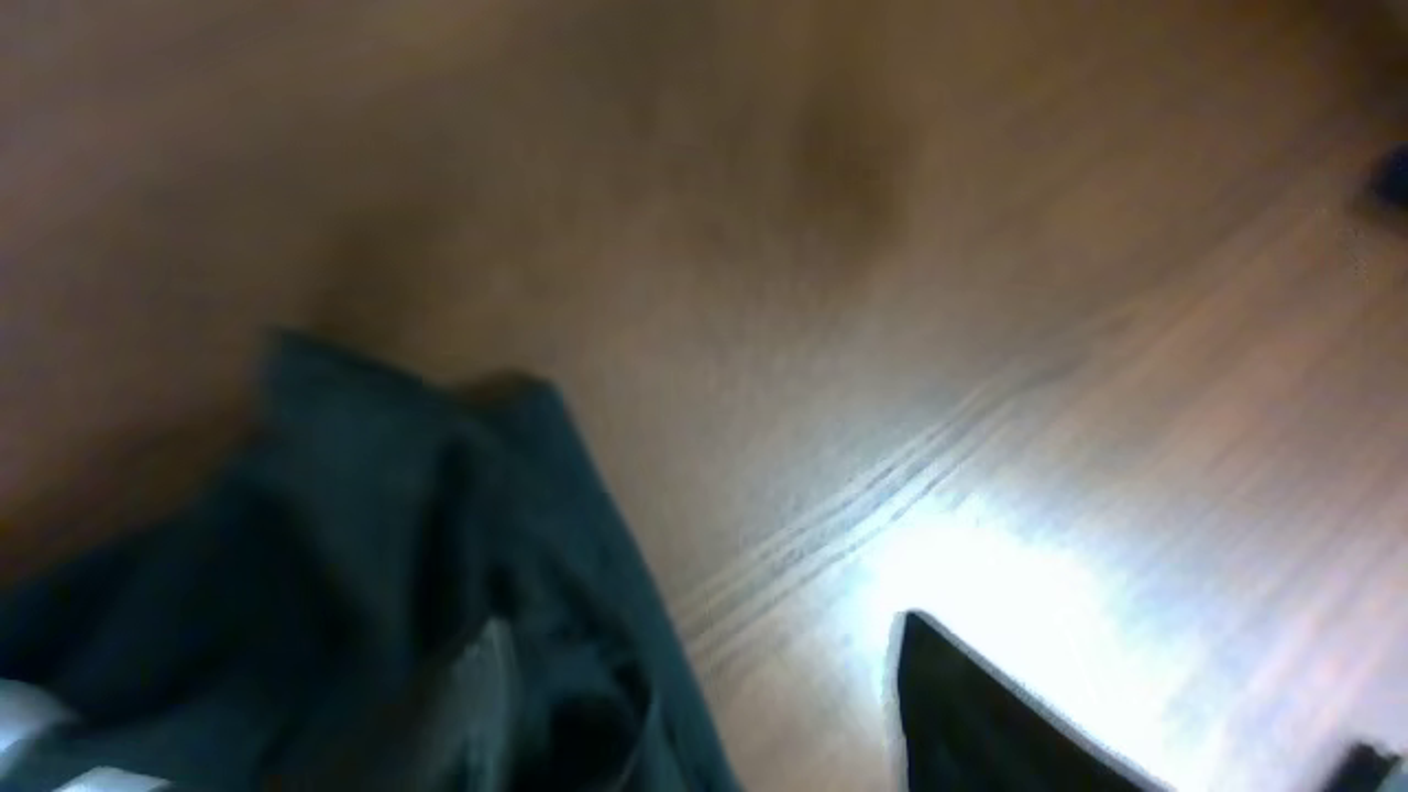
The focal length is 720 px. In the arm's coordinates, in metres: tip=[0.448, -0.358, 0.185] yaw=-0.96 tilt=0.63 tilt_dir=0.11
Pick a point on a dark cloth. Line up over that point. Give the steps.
Dark cloth: pixel (397, 595)
Where the gripper would land: (539, 527)
Offset right in the image ~ -0.049 m
Offset up in the image ~ -0.022 m
Image right, in the arm's axes = (cos(yaw), sin(yaw)) = (cos(-0.96), sin(-0.96)) = (0.574, -0.819)
Image up, in the arm's axes = (-sin(yaw), cos(yaw)) = (0.819, 0.574)
Move = offset right * image right + offset up * image up = -0.049 * (0.574, -0.819) + (-0.022) * (0.819, 0.574) = (-0.046, 0.028) m
Goal = tip + move = (0.448, -0.358) + (-0.046, 0.028) = (0.402, -0.330) m
Distance to move = sqrt((-0.046)**2 + 0.028**2) = 0.054 m
Lined up already (within 0.02 m)? 0.054 >= 0.02, so no
